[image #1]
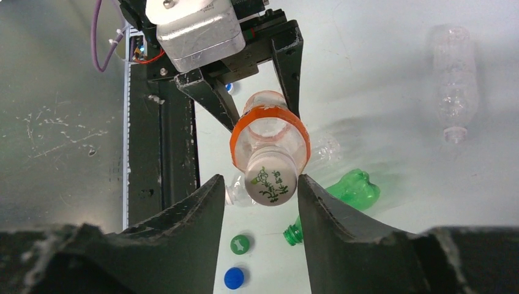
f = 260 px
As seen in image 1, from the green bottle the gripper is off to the left.
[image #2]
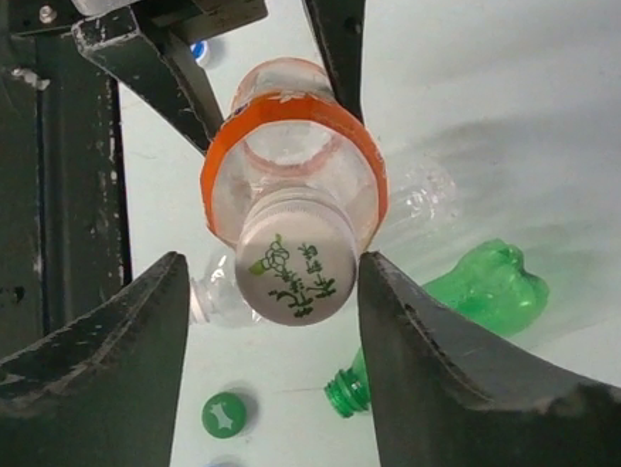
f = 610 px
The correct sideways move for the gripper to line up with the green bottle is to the right.
